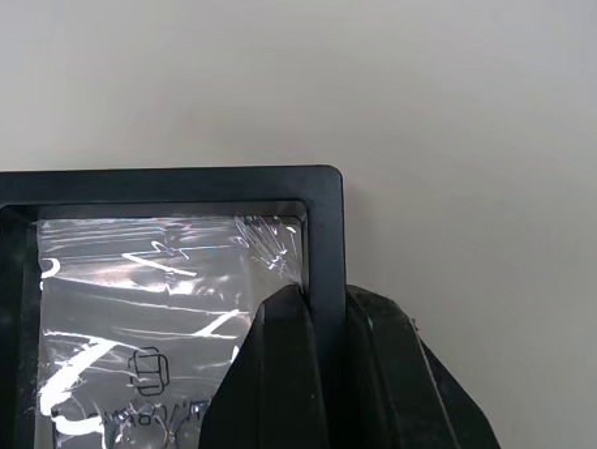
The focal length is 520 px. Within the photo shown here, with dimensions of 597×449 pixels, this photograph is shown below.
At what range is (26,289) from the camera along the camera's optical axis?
94 millimetres

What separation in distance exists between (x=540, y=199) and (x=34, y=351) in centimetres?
10.5

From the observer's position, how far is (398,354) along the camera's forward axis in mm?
69

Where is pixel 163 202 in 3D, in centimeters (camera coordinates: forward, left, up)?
(9.1, 2.4, 0.4)

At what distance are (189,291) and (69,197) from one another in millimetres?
27

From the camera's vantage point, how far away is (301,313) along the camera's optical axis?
0.260ft

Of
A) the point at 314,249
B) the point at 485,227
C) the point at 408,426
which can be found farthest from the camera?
the point at 485,227

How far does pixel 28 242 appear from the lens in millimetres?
97

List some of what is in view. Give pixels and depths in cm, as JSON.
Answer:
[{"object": "square black display case", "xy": [151, 355], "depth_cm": 9.3}]

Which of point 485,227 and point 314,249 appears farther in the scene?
point 485,227

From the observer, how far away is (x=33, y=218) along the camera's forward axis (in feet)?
0.32

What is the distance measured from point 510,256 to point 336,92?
5.1 cm

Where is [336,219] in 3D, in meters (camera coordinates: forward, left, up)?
(0.089, -0.006, 0.001)

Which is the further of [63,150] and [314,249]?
[63,150]

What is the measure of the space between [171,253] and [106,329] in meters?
0.02

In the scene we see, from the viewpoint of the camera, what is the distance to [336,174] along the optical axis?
3.61 inches

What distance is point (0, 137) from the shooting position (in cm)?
12.2

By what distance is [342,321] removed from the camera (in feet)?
0.27
